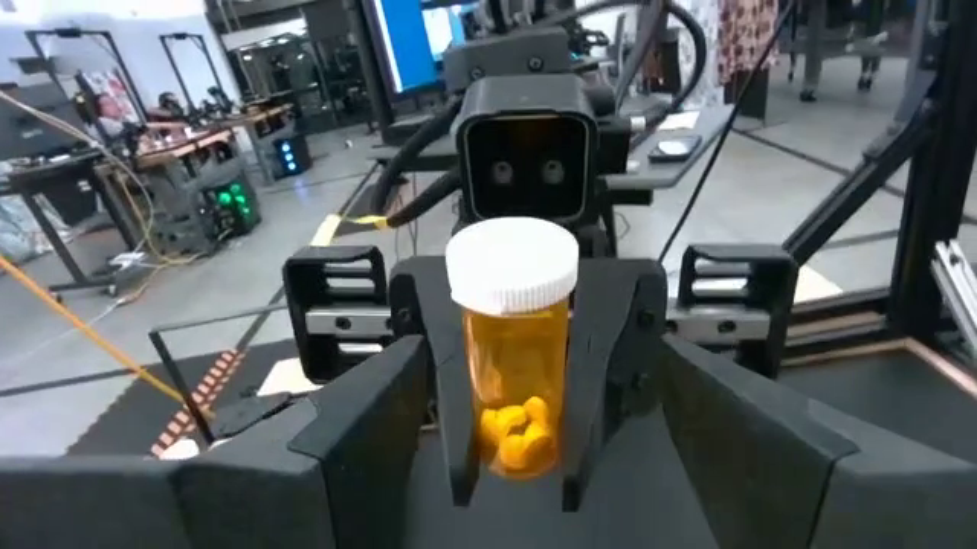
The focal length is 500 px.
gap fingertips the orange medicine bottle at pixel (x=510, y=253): 1.1 inches.
